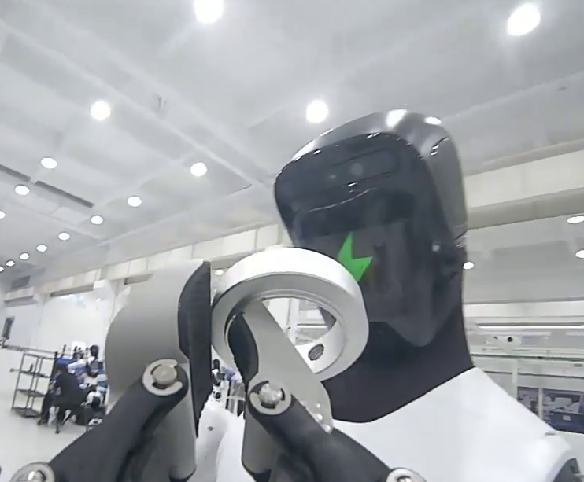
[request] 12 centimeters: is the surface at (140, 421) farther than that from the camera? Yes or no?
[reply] No.
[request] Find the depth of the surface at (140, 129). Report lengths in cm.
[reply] 494.7 centimeters.
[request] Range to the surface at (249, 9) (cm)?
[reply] 366.5 centimeters.
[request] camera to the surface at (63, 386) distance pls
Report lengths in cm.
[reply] 453.9 centimeters.
